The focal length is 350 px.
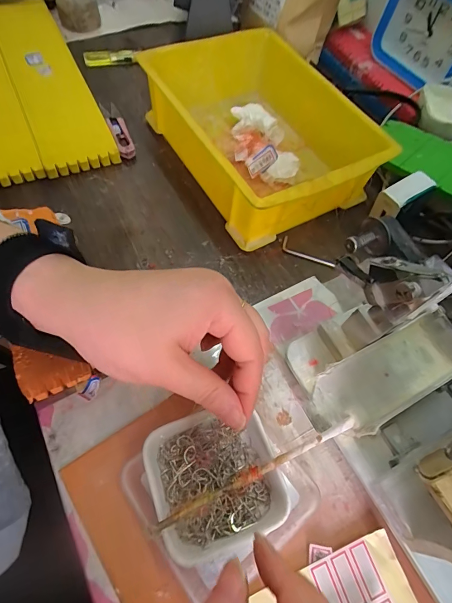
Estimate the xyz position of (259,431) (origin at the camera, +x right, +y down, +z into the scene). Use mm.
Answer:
(23, 91, 245)

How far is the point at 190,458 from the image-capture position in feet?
0.792

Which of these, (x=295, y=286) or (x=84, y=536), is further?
(x=295, y=286)

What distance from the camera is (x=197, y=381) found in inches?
7.61

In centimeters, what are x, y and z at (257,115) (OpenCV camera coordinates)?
(3.6, -21.8, 41.0)

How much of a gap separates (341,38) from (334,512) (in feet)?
2.060

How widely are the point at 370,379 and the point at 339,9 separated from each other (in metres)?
0.546

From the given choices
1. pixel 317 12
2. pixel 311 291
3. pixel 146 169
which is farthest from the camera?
pixel 317 12

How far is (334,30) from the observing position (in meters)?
0.531

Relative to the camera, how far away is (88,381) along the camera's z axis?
27.6 centimetres

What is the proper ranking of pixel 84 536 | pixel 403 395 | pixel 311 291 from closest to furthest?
pixel 84 536
pixel 403 395
pixel 311 291

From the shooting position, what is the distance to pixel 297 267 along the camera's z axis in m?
0.355

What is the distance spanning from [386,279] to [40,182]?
0.358 m

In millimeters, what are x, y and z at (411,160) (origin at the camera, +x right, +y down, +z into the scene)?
(202, -154, 383)

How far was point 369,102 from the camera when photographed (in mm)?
508

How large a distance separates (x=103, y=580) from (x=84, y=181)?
1.170ft

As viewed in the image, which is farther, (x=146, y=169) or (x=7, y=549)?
(x=146, y=169)

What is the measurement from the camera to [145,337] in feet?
0.608

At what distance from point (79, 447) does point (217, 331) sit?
15.0 cm

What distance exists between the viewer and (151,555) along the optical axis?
232 mm

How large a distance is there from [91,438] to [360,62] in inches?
23.18

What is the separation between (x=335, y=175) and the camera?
0.317 m

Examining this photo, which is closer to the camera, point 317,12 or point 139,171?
point 139,171
